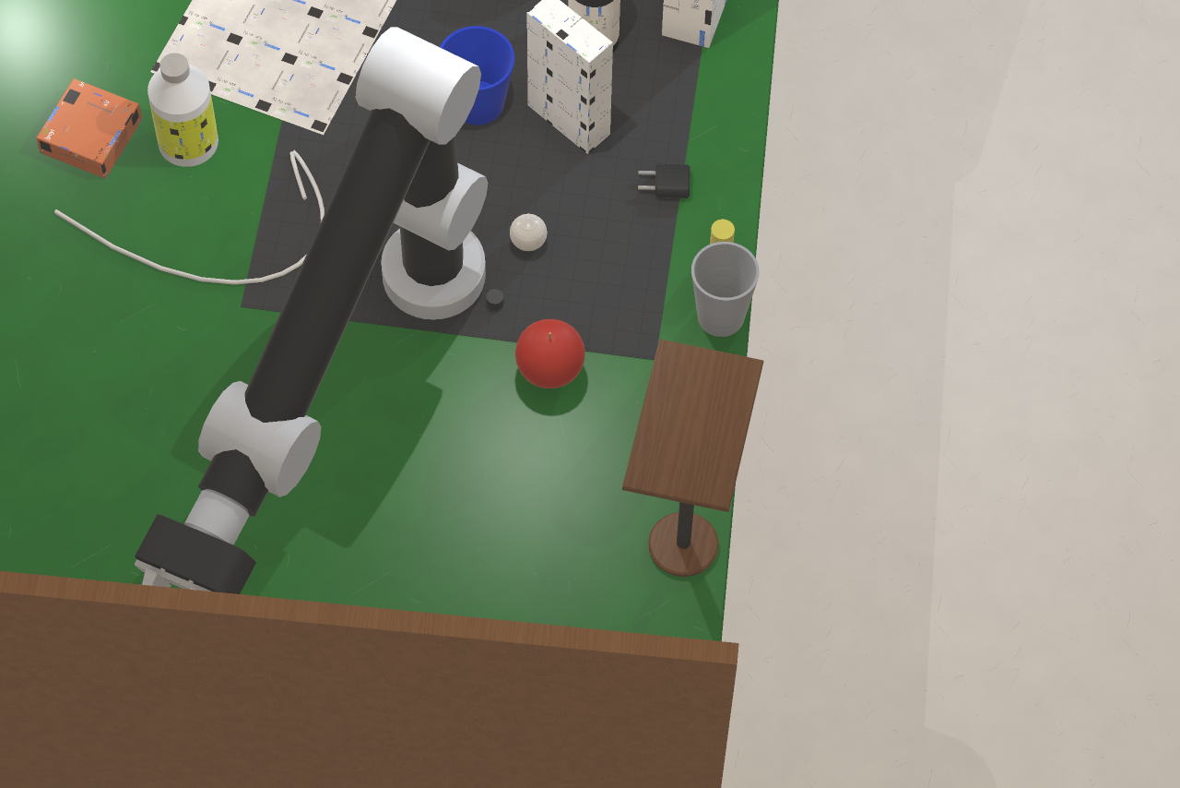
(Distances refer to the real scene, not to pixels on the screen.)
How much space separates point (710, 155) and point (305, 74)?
1.497ft

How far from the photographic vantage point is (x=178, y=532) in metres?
3.099

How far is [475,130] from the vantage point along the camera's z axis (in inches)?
136.50

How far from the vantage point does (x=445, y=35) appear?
352.6 cm

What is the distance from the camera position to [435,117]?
3006mm

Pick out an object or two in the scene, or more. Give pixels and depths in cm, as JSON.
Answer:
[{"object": "cup", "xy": [491, 65], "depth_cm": 346.6}]

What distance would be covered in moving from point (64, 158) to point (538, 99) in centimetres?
51.7

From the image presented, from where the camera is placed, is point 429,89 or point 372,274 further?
point 372,274

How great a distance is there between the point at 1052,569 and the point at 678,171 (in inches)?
35.62

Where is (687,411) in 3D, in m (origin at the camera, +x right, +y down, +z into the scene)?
(0.092, 0.017, 3.001)

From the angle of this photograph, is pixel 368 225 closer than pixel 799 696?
Yes

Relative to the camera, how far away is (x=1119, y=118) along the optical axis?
4.352m

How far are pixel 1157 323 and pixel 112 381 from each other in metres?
1.533

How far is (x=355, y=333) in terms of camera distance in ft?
10.979

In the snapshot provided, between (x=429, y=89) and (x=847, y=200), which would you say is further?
(x=847, y=200)

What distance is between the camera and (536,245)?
3.373m

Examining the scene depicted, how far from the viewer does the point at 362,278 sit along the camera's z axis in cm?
308.2

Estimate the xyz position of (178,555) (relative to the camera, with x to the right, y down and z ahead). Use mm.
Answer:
(-401, 158, 3088)
